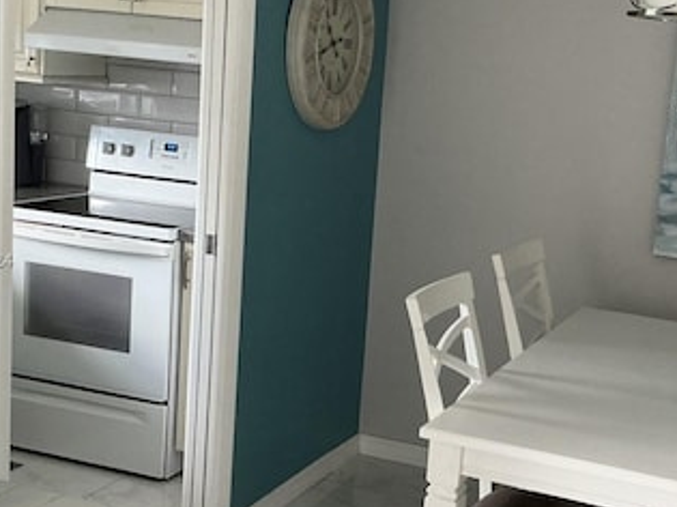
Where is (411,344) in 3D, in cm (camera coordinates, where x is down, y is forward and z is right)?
(33, 420, 26)

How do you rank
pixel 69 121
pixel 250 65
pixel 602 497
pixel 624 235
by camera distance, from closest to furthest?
pixel 602 497 → pixel 250 65 → pixel 624 235 → pixel 69 121

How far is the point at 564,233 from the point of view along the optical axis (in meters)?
3.92

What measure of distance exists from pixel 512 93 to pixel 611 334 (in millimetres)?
975

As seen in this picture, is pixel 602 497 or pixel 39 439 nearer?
pixel 602 497

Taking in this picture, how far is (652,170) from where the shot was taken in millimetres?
3766

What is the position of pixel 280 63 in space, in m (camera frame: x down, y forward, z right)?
(-0.55, 3.42, -0.16)

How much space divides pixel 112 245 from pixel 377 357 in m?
1.03

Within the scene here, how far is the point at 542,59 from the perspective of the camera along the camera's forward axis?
152 inches

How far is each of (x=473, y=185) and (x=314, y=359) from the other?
2.62ft

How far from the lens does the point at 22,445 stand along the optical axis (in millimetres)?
4169

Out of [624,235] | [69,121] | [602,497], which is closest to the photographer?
[602,497]

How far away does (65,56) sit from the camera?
418 cm

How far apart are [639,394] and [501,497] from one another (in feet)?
1.35

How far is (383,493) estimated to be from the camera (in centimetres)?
402

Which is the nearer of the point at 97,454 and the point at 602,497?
the point at 602,497

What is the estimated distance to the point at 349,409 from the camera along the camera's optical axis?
4.25 metres

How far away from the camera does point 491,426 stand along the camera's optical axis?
247cm

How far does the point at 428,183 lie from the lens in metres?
4.10

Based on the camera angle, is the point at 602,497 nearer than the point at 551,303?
Yes

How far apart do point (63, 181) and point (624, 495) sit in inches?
118

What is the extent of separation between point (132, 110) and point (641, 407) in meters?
2.50

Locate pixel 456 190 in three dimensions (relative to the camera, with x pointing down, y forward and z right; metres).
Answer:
(-0.22, 4.06, 0.41)
